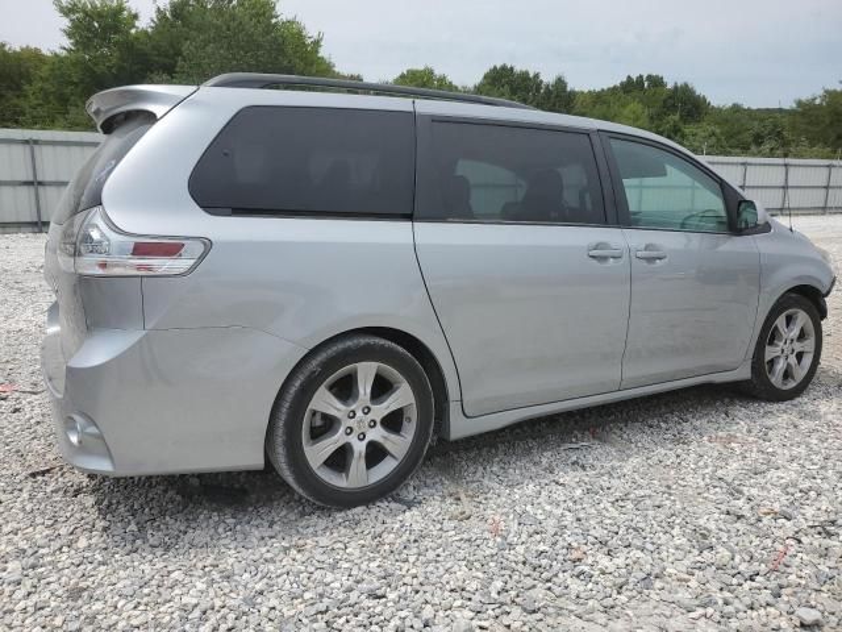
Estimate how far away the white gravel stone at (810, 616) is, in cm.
234.4
